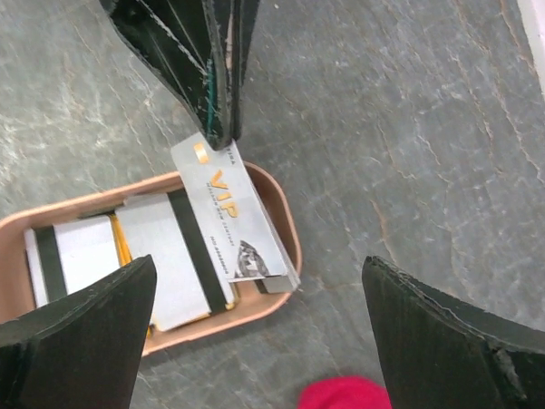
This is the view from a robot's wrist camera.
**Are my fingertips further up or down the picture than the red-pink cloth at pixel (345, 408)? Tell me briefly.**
In the picture, the fingertips appear further up.

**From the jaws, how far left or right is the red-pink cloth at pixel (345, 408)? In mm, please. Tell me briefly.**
Around 59 mm right.

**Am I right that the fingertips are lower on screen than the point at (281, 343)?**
No.

